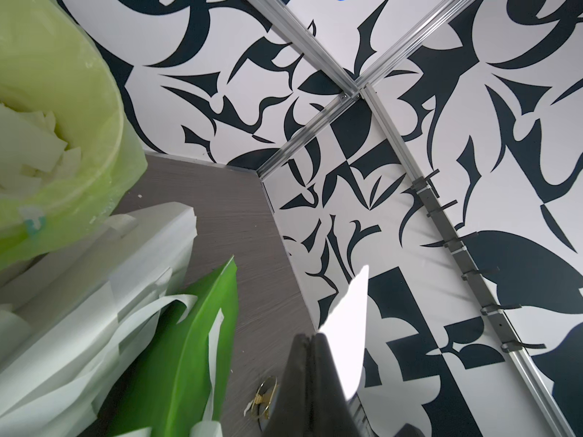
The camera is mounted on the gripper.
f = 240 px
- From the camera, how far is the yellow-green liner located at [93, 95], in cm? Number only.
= 24
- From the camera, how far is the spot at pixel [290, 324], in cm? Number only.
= 69
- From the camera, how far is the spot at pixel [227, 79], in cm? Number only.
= 54
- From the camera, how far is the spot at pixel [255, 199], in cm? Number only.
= 83
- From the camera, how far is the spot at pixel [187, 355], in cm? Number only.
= 24
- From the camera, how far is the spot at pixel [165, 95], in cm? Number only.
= 52
